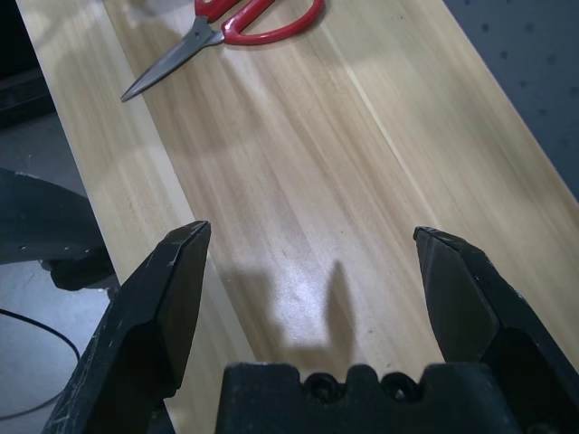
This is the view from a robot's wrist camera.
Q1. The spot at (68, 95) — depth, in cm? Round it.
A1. Approximately 24cm.

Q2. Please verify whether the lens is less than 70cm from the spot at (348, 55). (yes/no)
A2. yes

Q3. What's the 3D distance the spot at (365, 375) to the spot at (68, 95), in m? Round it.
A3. That's roughly 0.26m.

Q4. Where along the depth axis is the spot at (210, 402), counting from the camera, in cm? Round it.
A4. Estimated at 20cm.

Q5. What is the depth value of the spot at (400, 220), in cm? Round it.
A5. Around 23cm.

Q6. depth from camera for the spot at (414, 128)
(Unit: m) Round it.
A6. About 0.25m from the camera.

